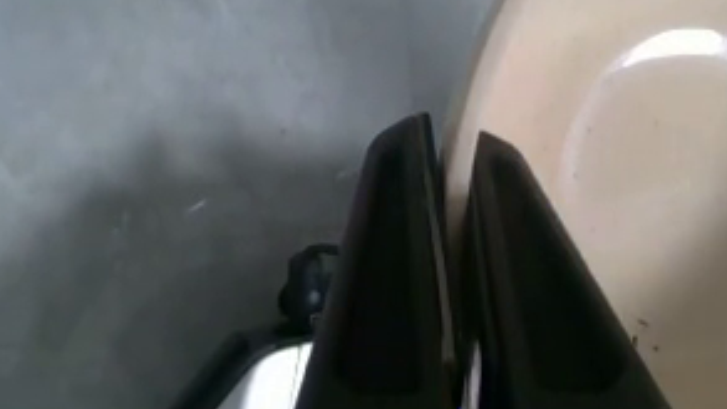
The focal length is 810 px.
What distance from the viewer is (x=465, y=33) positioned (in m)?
0.794

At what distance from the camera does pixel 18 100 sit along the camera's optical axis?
670mm

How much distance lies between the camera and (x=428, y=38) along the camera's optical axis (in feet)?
2.562

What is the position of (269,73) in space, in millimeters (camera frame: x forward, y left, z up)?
(735, 85, 120)

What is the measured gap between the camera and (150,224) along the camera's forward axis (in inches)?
28.02

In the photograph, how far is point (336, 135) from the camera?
29.85 inches

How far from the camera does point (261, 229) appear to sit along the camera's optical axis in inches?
29.23

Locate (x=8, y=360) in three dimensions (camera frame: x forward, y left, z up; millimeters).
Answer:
(683, 297, -131)

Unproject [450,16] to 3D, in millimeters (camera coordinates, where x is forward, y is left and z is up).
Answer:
(788, -86, 186)

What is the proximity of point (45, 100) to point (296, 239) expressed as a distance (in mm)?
248

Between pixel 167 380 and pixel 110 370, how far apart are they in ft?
0.163

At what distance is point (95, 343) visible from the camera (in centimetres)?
70.4

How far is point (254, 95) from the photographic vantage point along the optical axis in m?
0.732

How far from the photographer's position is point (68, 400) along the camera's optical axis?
0.699m

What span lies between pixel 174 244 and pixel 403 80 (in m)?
0.263

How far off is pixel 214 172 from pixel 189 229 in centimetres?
5.5

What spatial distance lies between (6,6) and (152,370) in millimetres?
332

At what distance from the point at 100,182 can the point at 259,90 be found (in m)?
0.160
